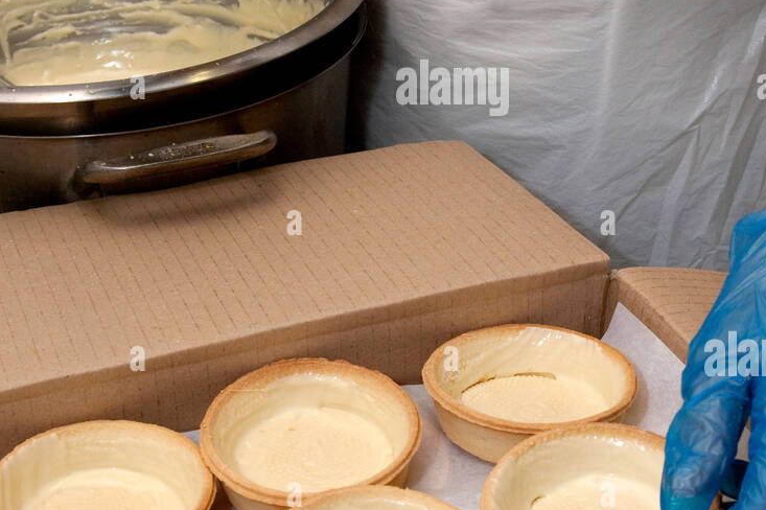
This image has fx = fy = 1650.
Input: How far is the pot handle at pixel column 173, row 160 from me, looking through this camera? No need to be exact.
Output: In camera coordinates, the pot handle at pixel column 173, row 160 has a depth of 77 cm.
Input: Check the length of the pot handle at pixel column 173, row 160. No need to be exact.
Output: Taking its longest dimension, the pot handle at pixel column 173, row 160 measures about 10 cm.
